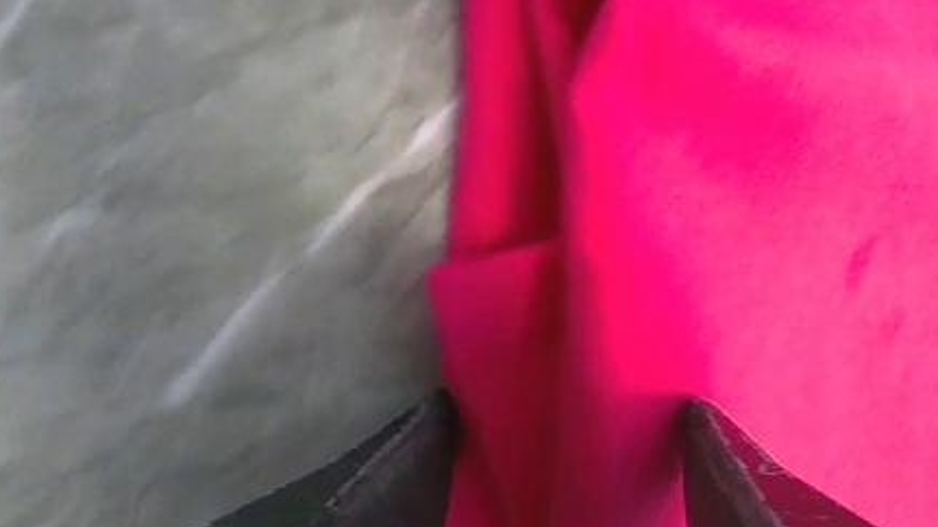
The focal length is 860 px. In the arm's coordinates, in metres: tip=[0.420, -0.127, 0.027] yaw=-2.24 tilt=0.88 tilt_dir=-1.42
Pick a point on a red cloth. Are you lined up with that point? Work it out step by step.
Red cloth: pixel (847, 103)
Where the gripper would land if lowered straight down: (561, 416)
Gap right in the image ≈ 0.062 m
Gap up in the image ≈ 0.052 m
Image right, in the arm's axes = (cos(yaw), sin(yaw)) = (cos(-2.24), sin(-2.24)) = (-0.620, -0.784)
Image up, in the arm's axes = (-sin(yaw), cos(yaw)) = (0.784, -0.620)
Move = gap right × image right + gap up × image up = 0.062 × (-0.620, -0.784) + 0.052 × (0.784, -0.620) = (0.002, -0.081) m
New position = tip + move = (0.420, -0.127) + (0.002, -0.081) = (0.422, -0.208) m
Length of the move = √(0.002² + (-0.081)²) = 0.081 m
Lined up (within 0.02 m)? 0.081 ≥ 0.02, so no
